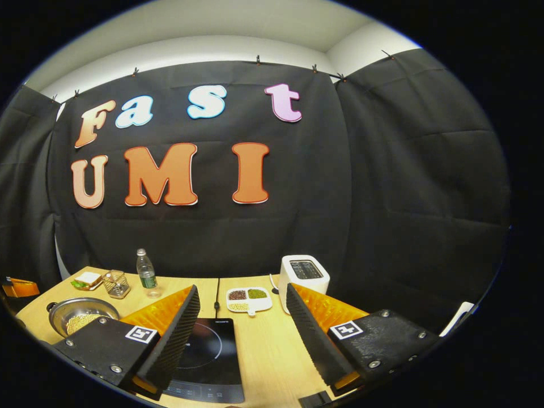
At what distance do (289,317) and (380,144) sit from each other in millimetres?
898

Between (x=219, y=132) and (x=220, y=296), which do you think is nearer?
(x=220, y=296)

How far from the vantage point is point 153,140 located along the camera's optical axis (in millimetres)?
646

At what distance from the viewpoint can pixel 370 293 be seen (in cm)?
70.2

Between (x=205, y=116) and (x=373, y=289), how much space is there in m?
1.23

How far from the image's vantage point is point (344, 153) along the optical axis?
0.89 metres

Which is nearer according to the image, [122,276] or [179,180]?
[122,276]

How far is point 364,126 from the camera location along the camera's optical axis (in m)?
0.80

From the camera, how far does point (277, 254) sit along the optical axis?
2.703 feet

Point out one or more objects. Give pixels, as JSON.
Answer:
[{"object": "pot", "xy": [82, 317]}, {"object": "cooktop", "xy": [209, 351]}]

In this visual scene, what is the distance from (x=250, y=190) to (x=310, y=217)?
0.32 meters

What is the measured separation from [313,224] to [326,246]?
159mm

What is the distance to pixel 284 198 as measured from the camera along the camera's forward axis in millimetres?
816

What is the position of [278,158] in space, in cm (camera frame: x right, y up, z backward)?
(3.5, 23.3, -80.2)

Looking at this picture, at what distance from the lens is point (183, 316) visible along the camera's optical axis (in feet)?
0.27

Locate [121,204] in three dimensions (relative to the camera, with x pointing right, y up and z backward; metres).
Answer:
(-0.677, 0.003, -0.619)

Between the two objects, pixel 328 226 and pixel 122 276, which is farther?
pixel 328 226

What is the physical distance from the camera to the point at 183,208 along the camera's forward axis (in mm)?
706
